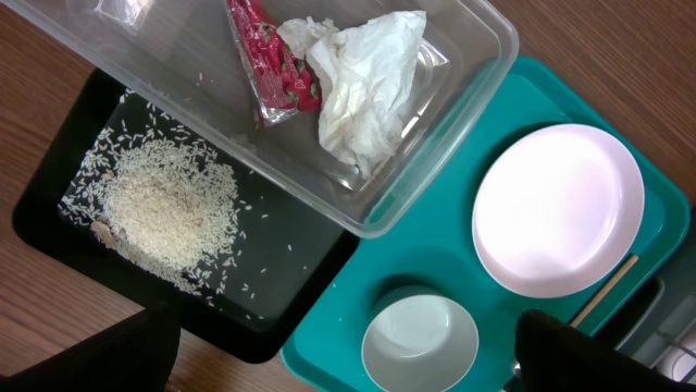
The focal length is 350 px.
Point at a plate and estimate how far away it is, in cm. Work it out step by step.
Pixel: (559, 203)
Edge pixels: (492, 276), (624, 144)
Size in pixels = sqrt((624 - 492)**2 + (276 - 144)**2) = 187 px
Real size ~ 18.9 cm
Distance = focal length * real size / size in pixels = 350 * 18.9 / 187 = 35.4 cm
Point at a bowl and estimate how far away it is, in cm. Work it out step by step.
Pixel: (421, 333)
Edge pixels: (363, 338), (477, 338)
Size in pixels = 477 - 363 = 114 px
Real size ~ 11.9 cm
Distance = focal length * real size / size in pixels = 350 * 11.9 / 114 = 36.5 cm
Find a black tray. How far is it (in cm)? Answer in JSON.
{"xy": [252, 341], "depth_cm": 38.6}
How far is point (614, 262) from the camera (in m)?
0.39
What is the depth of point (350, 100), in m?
0.30
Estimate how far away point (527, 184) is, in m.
0.38
